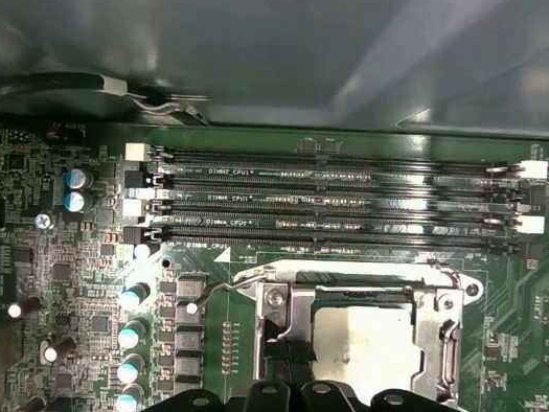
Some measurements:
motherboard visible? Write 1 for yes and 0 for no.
1
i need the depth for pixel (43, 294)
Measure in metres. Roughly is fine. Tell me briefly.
The distance from the camera to pixel (43, 294) is 0.17 m.
